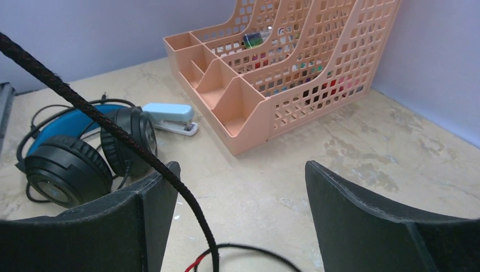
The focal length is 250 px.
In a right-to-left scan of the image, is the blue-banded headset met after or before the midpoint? after
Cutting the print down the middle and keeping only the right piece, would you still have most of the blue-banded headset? no
